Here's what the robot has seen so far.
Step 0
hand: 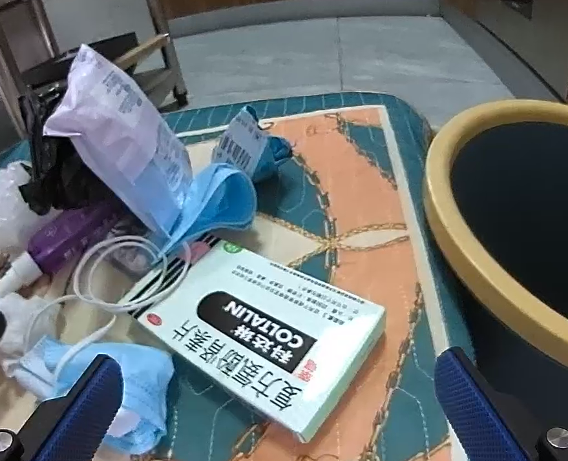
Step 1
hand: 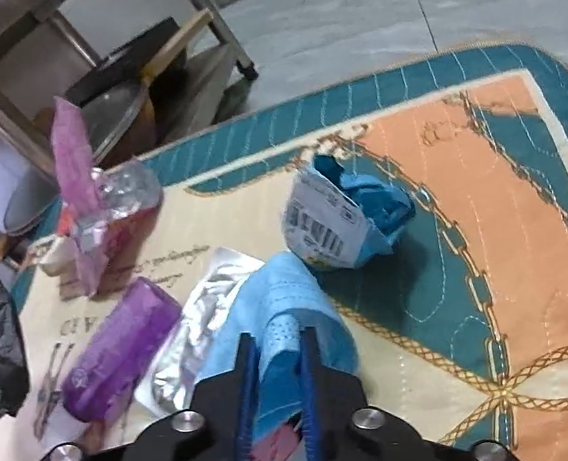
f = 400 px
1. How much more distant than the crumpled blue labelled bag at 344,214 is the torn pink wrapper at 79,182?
Roughly 10.1 centimetres farther from the camera.
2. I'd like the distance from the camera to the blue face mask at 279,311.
12.1 centimetres or so.
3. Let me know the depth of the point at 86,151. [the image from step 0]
19.4 centimetres or so.
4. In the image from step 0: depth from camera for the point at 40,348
17.4 centimetres from the camera.
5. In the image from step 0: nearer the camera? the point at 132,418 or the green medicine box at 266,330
The point at 132,418 is the nearer one.
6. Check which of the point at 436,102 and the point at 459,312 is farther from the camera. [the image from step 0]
The point at 436,102, by depth.
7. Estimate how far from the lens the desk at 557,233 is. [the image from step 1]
13.2 centimetres.
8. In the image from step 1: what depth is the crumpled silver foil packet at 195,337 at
I'd estimate 18.7 centimetres.
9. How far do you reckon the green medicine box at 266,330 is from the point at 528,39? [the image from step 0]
That's roughly 88.5 centimetres.
